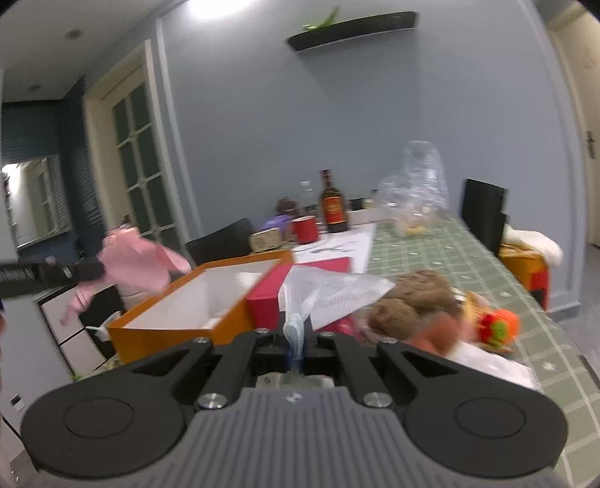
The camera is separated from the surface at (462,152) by 1018 millimetres.
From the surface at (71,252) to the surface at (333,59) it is 2445 millimetres.
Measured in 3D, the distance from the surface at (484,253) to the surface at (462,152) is 714 millimetres.
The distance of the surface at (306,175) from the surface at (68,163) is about 2160 millimetres.
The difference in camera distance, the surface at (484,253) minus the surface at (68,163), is -1225 millimetres.
